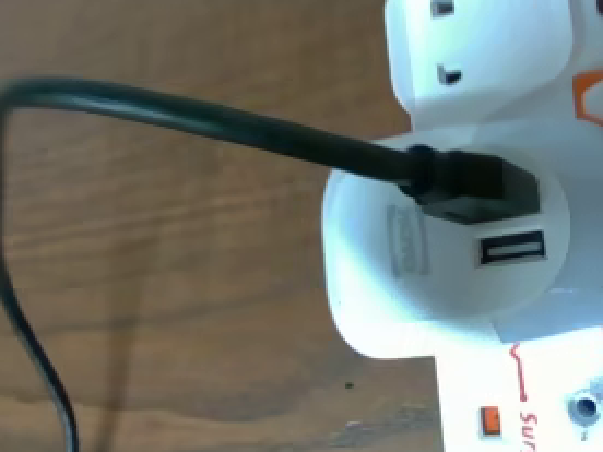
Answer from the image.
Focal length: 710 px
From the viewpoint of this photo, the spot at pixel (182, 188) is 256 millimeters away.
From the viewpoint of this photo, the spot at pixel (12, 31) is 307 millimeters away.
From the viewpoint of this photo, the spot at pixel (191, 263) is 252 millimeters away.
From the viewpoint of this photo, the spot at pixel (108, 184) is 273 millimeters away.
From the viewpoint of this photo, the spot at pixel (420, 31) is 185 millimeters away.
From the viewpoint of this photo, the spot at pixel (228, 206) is 246 millimeters away.
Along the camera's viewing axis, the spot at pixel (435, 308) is 145 millimeters out.
